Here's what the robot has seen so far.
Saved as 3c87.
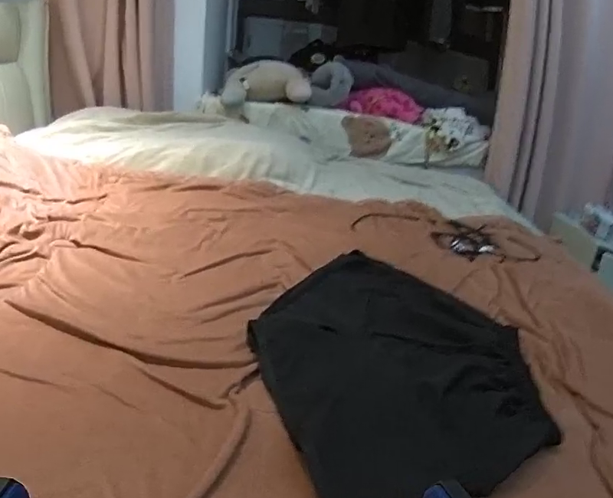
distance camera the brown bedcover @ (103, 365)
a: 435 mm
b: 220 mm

a

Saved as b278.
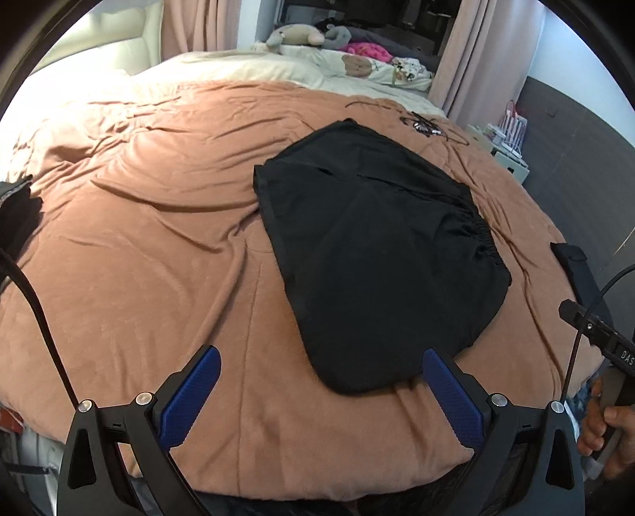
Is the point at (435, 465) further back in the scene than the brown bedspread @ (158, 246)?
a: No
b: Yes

a

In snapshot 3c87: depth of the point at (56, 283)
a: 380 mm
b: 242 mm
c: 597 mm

c

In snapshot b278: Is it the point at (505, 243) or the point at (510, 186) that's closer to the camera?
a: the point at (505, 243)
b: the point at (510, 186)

a

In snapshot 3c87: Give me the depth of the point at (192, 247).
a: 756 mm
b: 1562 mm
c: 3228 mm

a

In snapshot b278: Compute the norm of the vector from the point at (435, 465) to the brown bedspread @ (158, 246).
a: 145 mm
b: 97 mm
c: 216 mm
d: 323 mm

d

